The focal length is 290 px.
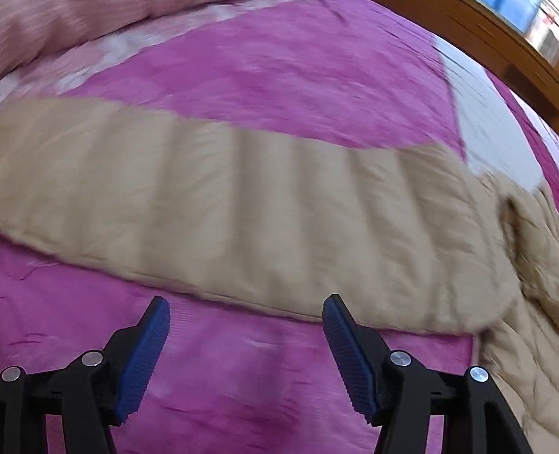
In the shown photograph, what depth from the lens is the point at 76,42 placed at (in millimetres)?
246

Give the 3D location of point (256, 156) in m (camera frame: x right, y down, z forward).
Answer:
(-0.015, -0.049, 0.201)

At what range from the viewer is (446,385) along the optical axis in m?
0.07

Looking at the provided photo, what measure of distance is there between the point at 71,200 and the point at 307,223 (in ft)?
0.46

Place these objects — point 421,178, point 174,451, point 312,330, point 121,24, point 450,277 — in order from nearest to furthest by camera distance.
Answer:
point 174,451
point 312,330
point 450,277
point 421,178
point 121,24

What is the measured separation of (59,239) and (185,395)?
0.11 m

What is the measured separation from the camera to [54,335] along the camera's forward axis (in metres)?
0.10

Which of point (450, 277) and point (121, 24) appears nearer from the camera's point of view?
point (450, 277)

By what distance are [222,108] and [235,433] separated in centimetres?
24.9

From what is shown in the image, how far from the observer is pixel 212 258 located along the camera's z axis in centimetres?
15.0

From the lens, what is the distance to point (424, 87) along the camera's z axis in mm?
436

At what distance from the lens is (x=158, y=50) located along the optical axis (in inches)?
11.43

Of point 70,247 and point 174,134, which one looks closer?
point 70,247

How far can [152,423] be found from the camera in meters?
0.10

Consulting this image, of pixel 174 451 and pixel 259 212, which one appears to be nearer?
pixel 174 451

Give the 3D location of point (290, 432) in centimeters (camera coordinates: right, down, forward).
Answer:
(0.9, 10.2, 12.0)

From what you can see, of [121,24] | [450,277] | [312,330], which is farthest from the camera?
[121,24]

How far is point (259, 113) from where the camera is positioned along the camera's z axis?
0.845ft

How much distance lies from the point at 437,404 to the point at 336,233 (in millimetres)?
127

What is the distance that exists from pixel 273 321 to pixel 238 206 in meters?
0.07

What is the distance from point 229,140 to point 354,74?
27.2 cm

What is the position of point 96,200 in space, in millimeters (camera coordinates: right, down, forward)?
(-102, -16, 141)

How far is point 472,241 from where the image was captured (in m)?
0.19
